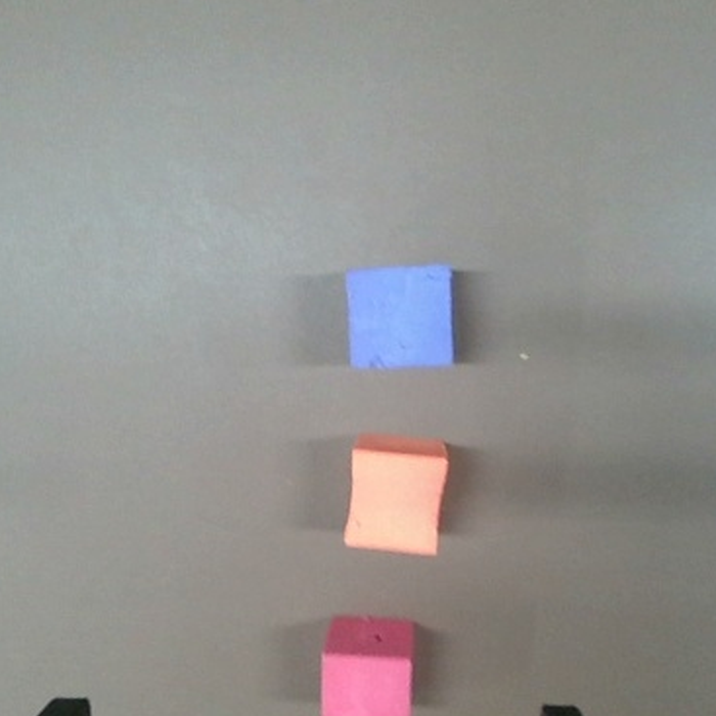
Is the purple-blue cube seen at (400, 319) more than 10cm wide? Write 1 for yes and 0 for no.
0
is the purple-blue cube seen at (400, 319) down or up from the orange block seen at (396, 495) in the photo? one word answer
up
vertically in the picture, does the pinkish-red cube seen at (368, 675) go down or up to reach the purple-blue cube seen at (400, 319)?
up
